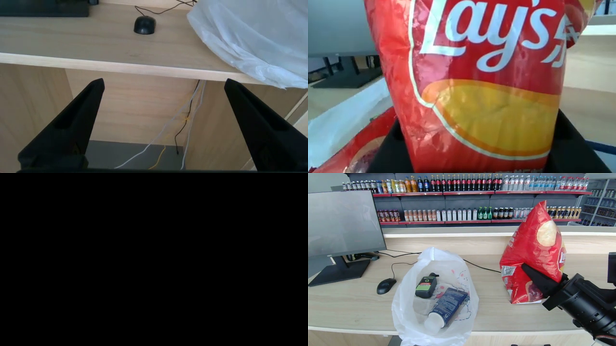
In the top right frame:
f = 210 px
| greater camera distance (the spot at pixel (315, 0), the spot at pixel (445, 129)) | spot at pixel (315, 0) |
| the spot at pixel (584, 110) → the spot at pixel (518, 150) length (cm) | 42.0 |
| the spot at pixel (481, 152) camera distance (cm) | 6.7 |
| nearest pick (the spot at pixel (450, 141), the spot at pixel (584, 110)) | spot at pixel (450, 141) |
| the spot at pixel (484, 90) camera distance (cm) | 6.3 |
| distance from camera to the spot at pixel (518, 150) (cm) | 6.9 |
